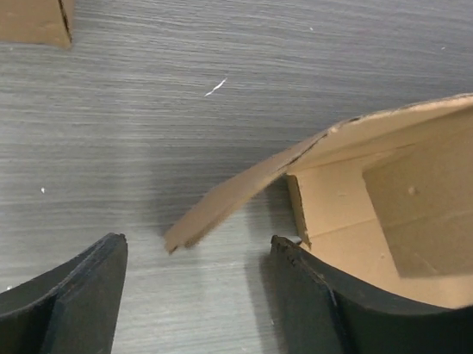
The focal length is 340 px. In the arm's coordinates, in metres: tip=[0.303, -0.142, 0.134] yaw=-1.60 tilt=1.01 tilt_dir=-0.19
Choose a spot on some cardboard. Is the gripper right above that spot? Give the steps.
Cardboard: pixel (383, 184)
Where the gripper would land: (163, 243)
Error right in the picture ≈ 0.182 m
Error up in the picture ≈ 0.047 m
Picture right, in the arm's axes = (cos(yaw), sin(yaw)) = (cos(-1.60), sin(-1.60)) = (-0.029, -1.000)
Picture up, in the arm's axes = (-sin(yaw), cos(yaw)) = (1.000, -0.029)
Move = error right × picture right + error up × picture up = 0.182 × (-0.029, -1.000) + 0.047 × (1.000, -0.029) = (0.042, -0.183) m
Target = tip + move = (0.303, -0.142) + (0.042, -0.183) = (0.345, -0.325) m
Length of the move = √(0.042² + (-0.183)²) = 0.188 m
Lined up (within 0.02 m)? 0.188 ≥ 0.02, so no
